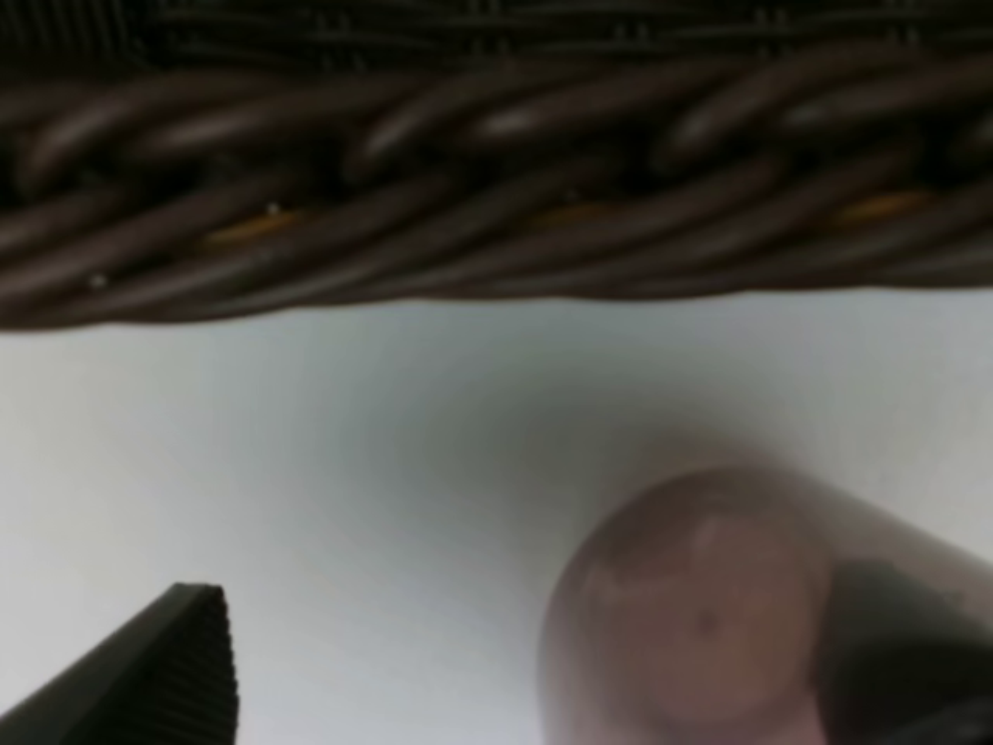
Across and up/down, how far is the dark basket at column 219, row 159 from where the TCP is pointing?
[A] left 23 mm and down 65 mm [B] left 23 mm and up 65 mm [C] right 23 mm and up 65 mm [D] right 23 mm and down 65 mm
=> [B] left 23 mm and up 65 mm
